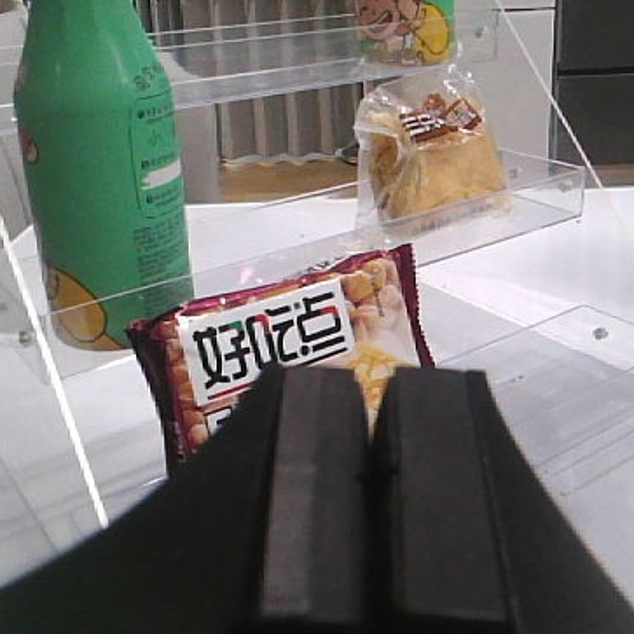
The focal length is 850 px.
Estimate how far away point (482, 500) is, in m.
0.085
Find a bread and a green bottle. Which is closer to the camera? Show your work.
Bread: pixel (430, 159), depth ≈ 48.3 cm
Green bottle: pixel (95, 116), depth ≈ 34.9 cm
Compare the depths: 34.9 < 48.3
Closer to the camera: green bottle
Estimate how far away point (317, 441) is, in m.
0.096
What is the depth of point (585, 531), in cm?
40.7
